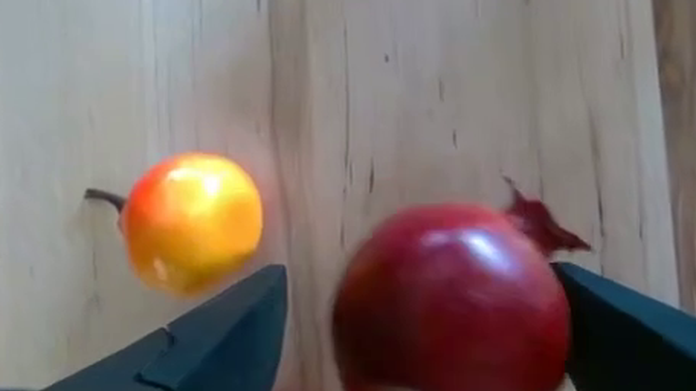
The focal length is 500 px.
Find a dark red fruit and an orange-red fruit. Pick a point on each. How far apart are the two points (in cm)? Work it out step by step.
Dark red fruit: at (454, 321), depth ≈ 8.4 cm
Orange-red fruit: at (194, 220), depth ≈ 10.3 cm
Difference across the image ≈ 5.4 cm
Depth difference = 10.3 − 8.4 = 1.9 cm
Distance = √(difference across the image² + depth difference²) = √(5.4² + 1.9²) = 5.7 cm
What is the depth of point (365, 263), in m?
0.10
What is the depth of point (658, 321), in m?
0.07
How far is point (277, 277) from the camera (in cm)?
9.9
